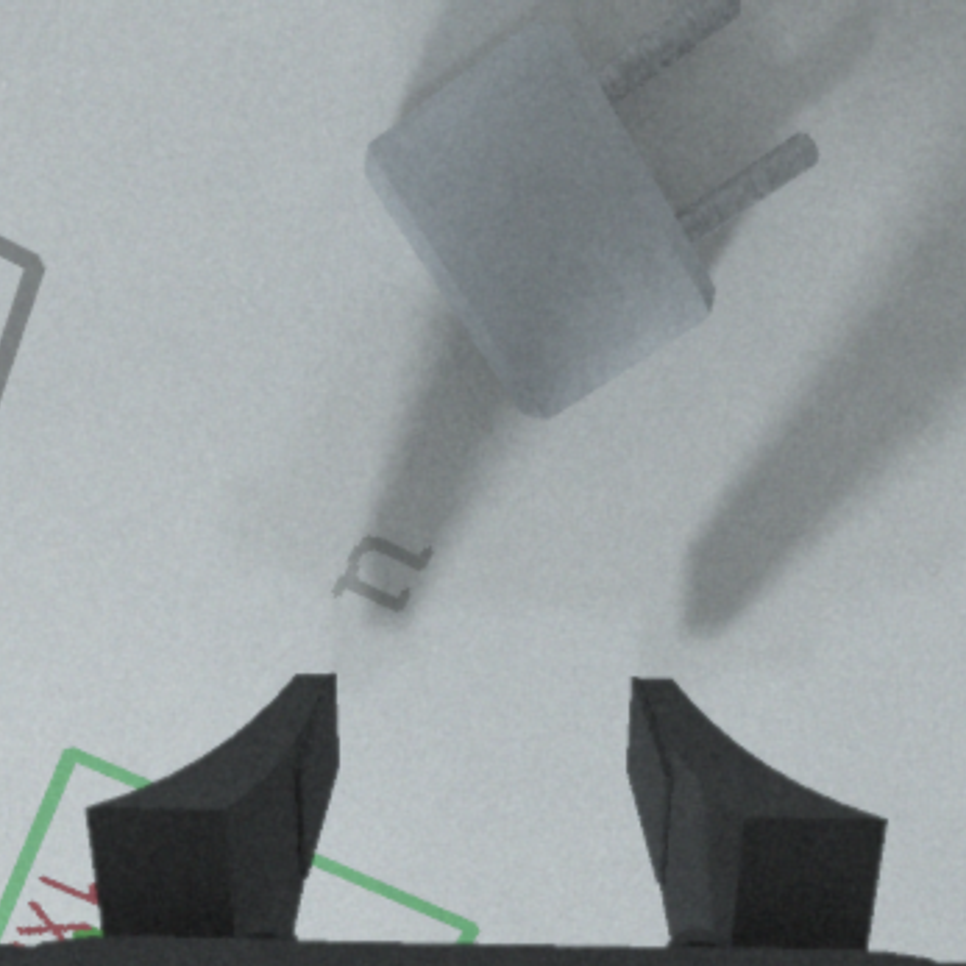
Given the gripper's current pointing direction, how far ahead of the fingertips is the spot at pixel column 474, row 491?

11 millimeters

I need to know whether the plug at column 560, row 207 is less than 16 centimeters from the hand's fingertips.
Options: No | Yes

Yes

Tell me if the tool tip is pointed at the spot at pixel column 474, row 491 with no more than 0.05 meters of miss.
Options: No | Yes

Yes

